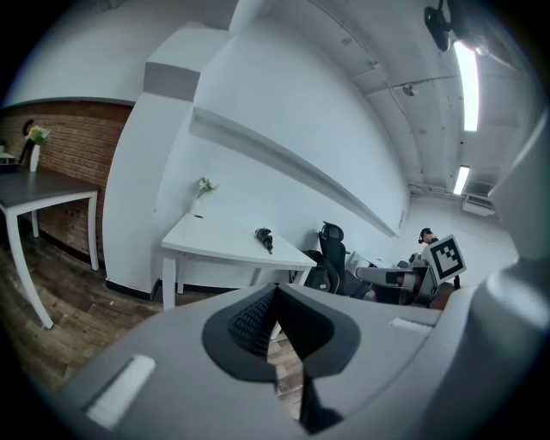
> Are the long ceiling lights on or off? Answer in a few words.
They are on
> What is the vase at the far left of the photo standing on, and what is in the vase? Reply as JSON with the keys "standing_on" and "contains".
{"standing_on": "dark-topped table", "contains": "flowers"}
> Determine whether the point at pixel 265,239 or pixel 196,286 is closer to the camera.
the point at pixel 265,239
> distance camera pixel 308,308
approximately 0.070 m
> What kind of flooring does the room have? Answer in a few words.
Brown wood-look planks
